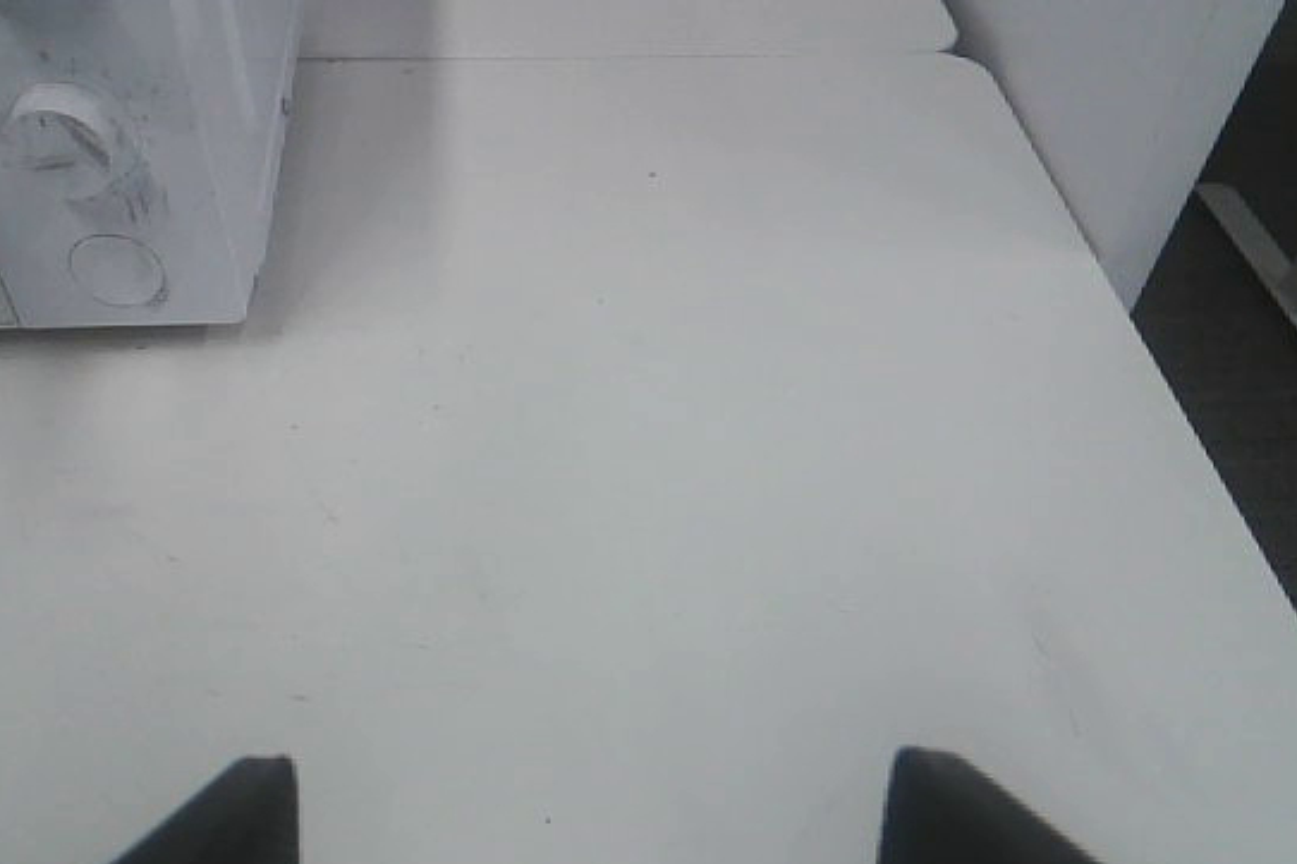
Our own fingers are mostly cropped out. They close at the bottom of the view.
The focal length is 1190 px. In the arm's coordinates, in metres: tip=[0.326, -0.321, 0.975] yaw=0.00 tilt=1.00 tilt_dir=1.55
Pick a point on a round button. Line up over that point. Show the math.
Round button: pixel (120, 274)
Spot straight below the gripper: below the picture
Error right in the picture ≈ -0.174 m
Error up in the picture ≈ 0.323 m
Picture right, in the arm's axes = (cos(yaw), sin(yaw)) = (cos(0.00), sin(0.00)) = (1.000, 0.000)
Picture up, in the arm's axes = (-sin(yaw), cos(yaw)) = (0.000, 1.000)
Move = error right · picture right + error up · picture up = -0.174 · (1.000, 0.000) + 0.323 · (0.000, 1.000) = (-0.174, 0.323) m
New position = tip + move = (0.326, -0.321) + (-0.174, 0.323) = (0.152, 0.002) m
Distance to move = √((-0.174)² + 0.323²) = 0.367 m
Lined up already (within 0.02 m)? 0.367 ≥ 0.02, so no
